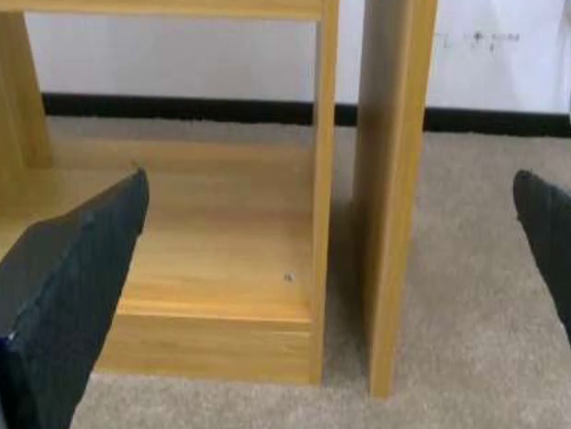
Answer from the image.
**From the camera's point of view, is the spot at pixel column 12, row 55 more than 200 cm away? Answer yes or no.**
no

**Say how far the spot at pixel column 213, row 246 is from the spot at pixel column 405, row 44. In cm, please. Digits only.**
39.3

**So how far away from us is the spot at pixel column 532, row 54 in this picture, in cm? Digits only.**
107.6

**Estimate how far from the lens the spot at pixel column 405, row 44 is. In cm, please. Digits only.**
44.3

